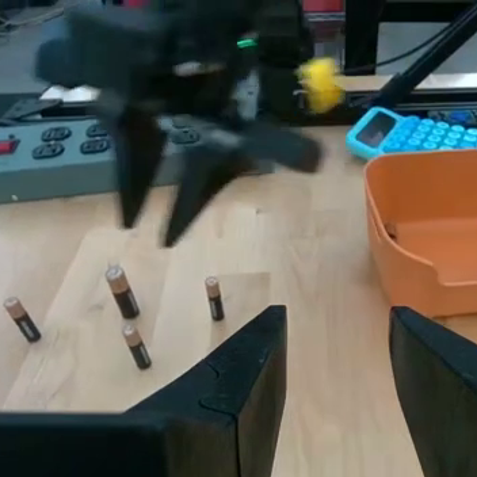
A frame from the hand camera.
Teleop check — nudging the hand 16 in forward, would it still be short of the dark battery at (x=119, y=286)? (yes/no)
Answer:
no
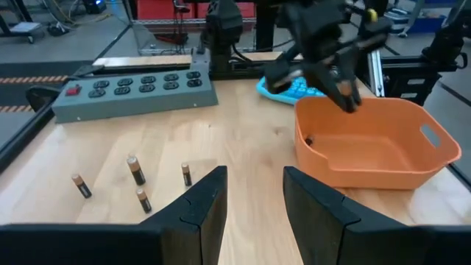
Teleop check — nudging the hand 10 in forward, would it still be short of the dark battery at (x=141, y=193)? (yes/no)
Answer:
no
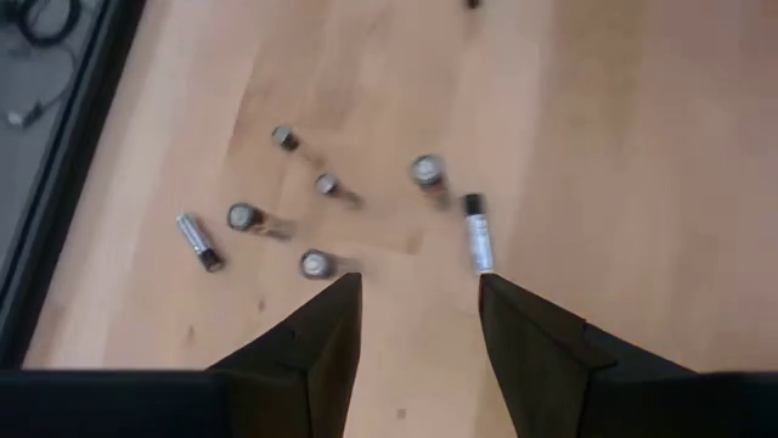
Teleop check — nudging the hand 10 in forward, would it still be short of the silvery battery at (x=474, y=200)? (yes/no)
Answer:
no
